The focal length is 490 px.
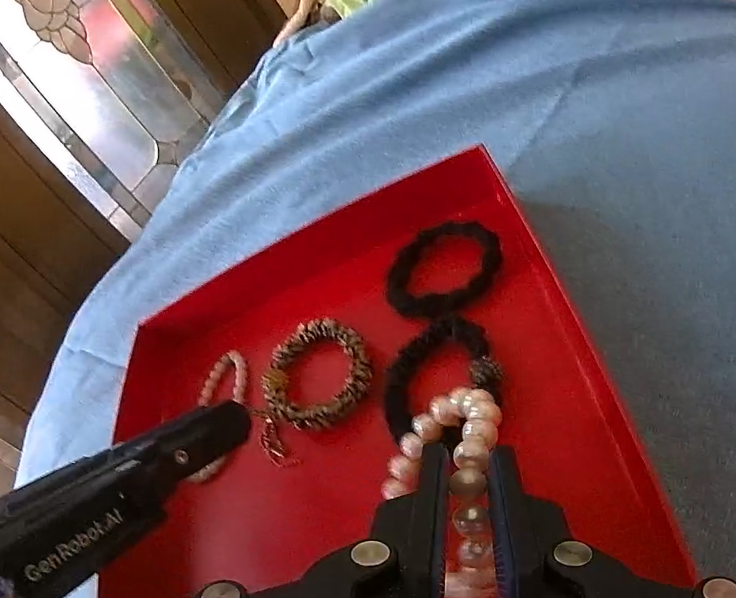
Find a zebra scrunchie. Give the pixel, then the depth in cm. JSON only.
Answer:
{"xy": [356, 357], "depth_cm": 21.5}

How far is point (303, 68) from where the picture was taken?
0.558m

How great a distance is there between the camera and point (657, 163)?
213 mm

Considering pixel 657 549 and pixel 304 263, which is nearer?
pixel 657 549

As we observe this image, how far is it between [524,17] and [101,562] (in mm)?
445

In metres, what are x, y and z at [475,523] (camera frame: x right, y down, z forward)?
(0.026, 0.058, 0.113)

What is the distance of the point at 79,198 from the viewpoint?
0.781 metres

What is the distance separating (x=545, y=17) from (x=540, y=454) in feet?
1.203

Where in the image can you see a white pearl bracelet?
(469, 420)

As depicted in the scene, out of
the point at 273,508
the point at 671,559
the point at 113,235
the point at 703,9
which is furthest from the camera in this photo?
the point at 113,235

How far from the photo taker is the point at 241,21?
0.931 m

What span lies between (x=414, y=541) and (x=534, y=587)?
0.081 feet

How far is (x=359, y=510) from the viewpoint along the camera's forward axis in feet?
0.580

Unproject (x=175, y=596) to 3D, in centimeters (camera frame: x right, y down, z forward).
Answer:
(-10.2, 14.1, 19.2)

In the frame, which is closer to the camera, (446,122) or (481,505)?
(481,505)

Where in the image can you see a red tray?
(548, 293)

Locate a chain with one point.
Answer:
[272,443]

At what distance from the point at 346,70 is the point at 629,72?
0.870 feet

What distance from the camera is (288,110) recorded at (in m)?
0.459

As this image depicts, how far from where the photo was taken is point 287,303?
278mm

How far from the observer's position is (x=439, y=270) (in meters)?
0.234

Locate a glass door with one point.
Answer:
[35, 9]
